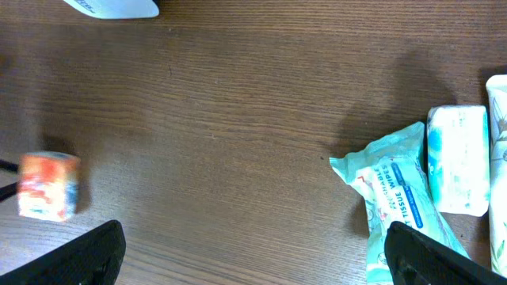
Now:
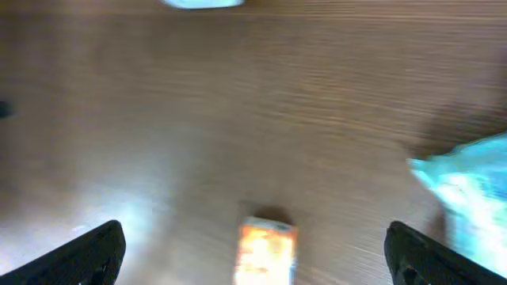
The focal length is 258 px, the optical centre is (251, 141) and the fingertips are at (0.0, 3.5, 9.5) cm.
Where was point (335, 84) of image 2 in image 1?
[257, 92]
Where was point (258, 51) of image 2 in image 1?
[180, 62]
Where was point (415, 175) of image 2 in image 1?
[335, 172]
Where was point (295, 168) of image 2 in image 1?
[227, 175]
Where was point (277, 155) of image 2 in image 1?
[209, 164]
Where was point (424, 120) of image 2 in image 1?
[337, 122]
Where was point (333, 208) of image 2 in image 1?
[266, 210]
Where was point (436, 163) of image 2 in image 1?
[350, 160]
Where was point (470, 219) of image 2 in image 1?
[379, 207]
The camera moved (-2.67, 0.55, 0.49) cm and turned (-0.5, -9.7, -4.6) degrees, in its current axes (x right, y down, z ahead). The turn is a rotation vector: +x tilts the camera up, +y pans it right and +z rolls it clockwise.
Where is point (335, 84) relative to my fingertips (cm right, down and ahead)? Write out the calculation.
Match in image 1: (257, 92)
Lens distortion: small
With the camera's turn undone = (257, 92) rotated by (0.5, 9.7, 4.6) degrees = (305, 91)
Disparity in x = 305 - 335 = -30 px
Pixels from centre = 305 - 251 = 54 px
Depth = (focal length × move right - pixels from centre × move ahead) / disparity = (258 × (-2.67) - 54 × 0.49) / (-30) = (-688.86 - 26.46) / (-30) = -715.32 / (-30) = 23.8 cm
Right of the camera = (x - centre x) × depth / focal length = (335 - 251) × 23.8 / 258 = 7.7 cm
Down from the camera = (y - centre y) × depth / focal length = (84 - 141) × 23.8 / 258 = -5.3 cm
From the fingertips = (right, down, depth) - fingertips = (7.7, -5.3, 23.8) - (0.0, 3.5, 9.5) = (7.7, -8.8, 14.3) cm
Is that point where the fingertips would close? no
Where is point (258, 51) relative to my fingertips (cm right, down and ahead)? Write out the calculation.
Match in image 1: (180, 62)
Lens distortion: small
With the camera's turn undone = (180, 62) rotated by (0.5, 9.7, 4.6) degrees = (232, 58)
Disparity in x = 232 - 258 = -26 px
Pixels from centre = 232 - 251 = -19 px
Depth = (focal length × move right - pixels from centre × move ahead) / disparity = (258 × (-2.67) - (-19) × 0.49) / (-26) = (-688.86 - (-9.31)) / (-26) = -679.55 / (-26) = 26.1 cm
Right of the camera = (x - centre x) × depth / focal length = (258 - 251) × 26.1 / 258 = 0.7 cm
Down from the camera = (y - centre y) × depth / focal length = (51 - 141) × 26.1 / 258 = -9.1 cm
From the fingertips = (right, down, depth) - fingertips = (0.7, -9.1, 26.1) - (0.0, 3.5, 9.5) = (0.7, -12.6, 16.6) cm
Is that point where the fingertips would close? no
